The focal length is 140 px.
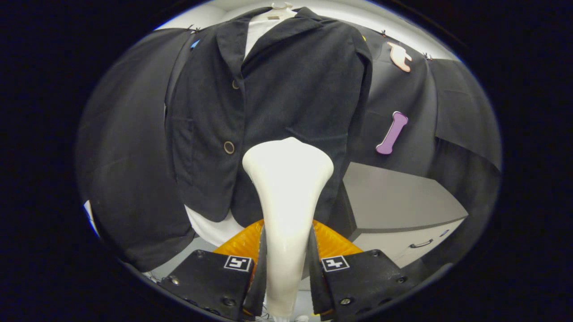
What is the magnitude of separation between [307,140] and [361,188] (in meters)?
0.172

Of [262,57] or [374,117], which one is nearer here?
[262,57]

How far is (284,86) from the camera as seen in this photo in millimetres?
177

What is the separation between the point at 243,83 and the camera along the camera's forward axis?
172 mm

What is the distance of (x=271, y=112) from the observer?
18.8cm

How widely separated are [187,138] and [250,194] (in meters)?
0.164

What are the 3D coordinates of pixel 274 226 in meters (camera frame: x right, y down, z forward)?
(-0.014, 0.062, 0.112)

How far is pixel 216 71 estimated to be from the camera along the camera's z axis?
0.542 ft

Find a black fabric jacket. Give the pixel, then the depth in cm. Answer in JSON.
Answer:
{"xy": [277, 102], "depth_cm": 18.4}

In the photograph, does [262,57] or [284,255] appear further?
[262,57]

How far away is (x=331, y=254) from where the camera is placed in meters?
0.074

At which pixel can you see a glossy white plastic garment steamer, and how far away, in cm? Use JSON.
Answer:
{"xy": [286, 197], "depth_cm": 12.5}

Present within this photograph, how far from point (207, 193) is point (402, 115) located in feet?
2.983

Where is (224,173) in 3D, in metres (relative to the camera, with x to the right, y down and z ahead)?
(-0.110, 0.020, 0.221)

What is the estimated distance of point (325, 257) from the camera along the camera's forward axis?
7.1cm

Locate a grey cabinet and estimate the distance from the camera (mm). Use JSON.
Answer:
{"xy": [399, 205], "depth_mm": 216}

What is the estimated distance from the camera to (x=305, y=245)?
0.342ft

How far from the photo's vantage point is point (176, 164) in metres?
0.229

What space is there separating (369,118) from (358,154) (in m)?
0.222

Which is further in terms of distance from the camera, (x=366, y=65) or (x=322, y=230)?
(x=366, y=65)
